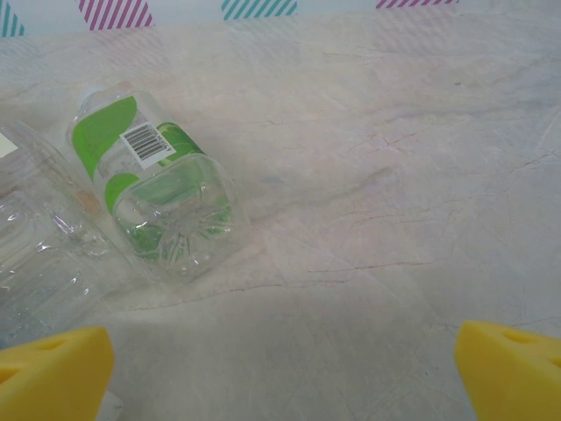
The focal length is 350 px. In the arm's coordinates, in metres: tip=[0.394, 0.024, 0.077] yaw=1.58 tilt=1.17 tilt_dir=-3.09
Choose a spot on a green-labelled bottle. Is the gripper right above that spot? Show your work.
Green-labelled bottle: at (153, 189)
Where the gripper would land: (295, 399)
Offset right in the image ~ -0.057 m
Offset up in the image ~ 0.074 m
Image right, in the arm's axes = (cos(yaw), sin(yaw)) = (cos(1.58), sin(1.58)) = (-0.009, 1.000)
Image up, in the arm's axes = (-sin(yaw), cos(yaw)) = (-1.000, -0.009)
Move = offset right * image right + offset up * image up = -0.057 * (-0.009, 1.000) + 0.074 * (-1.000, -0.009) = (-0.073, -0.058) m
Goal = tip + move = (0.394, 0.024) + (-0.073, -0.058) = (0.321, -0.034) m
Length of the move = sqrt((-0.073)**2 + (-0.058)**2) = 0.093 m
Lined up (within 0.02 m)? 0.093 >= 0.02, so no
